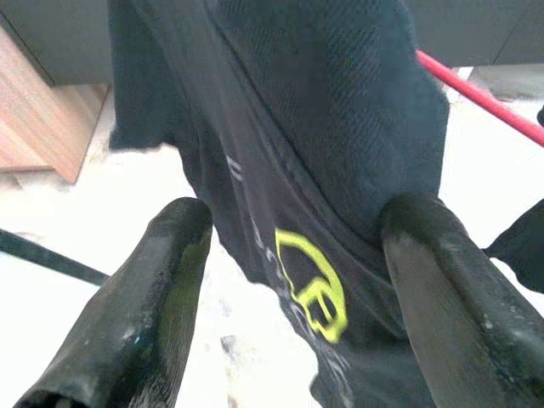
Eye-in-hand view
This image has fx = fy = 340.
What's the depth of the point at (221, 294) in this frame? -> 788 millimetres.
Please compute the straight-line distance between the point at (434, 223) and the point at (495, 188). -> 1003 millimetres.
Which has the larger distance to the camera, the point at (200, 359) or the point at (458, 228)? -> The point at (200, 359).
How much distance separates the camera from the point at (434, 223)? -> 79 millimetres.
I'd like the distance from the camera to the point at (279, 125). -> 90 millimetres.
What's the camera depth reading for the point at (217, 288)? -> 795 millimetres.
